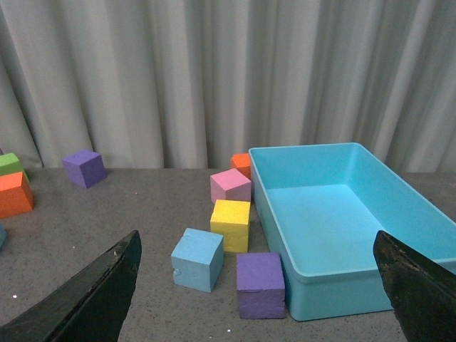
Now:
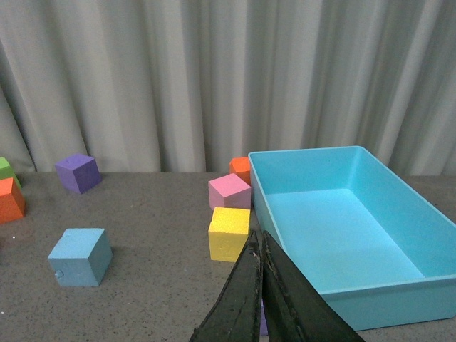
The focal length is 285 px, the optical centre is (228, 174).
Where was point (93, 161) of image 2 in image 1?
[99, 157]
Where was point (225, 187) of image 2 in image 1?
[226, 181]
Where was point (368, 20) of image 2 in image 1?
[364, 21]
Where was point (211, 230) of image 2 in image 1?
[212, 220]
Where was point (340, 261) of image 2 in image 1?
[336, 251]
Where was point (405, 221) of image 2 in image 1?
[398, 214]
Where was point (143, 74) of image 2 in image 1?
[148, 73]
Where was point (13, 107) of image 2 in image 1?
[23, 104]
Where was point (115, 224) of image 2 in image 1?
[120, 217]
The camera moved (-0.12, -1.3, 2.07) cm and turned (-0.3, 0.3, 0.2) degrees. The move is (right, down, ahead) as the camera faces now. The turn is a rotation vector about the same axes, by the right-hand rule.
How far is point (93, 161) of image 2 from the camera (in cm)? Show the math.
In image 1: (99, 157)
Lens distortion: small
With the camera's turn undone = (99, 157) rotated by (0.3, -0.3, -0.2) degrees = (97, 156)
Parallax in y = 156 - 161 = -5 px, too small to triangulate
Depth ~ 62.9 cm
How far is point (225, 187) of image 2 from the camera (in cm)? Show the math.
In image 1: (226, 181)
Lens distortion: small
With the camera's turn undone = (226, 181) rotated by (0.3, -0.3, -0.2) degrees = (225, 180)
Parallax in y = 180 - 187 = -7 px, too small to triangulate
Depth ~ 51.9 cm
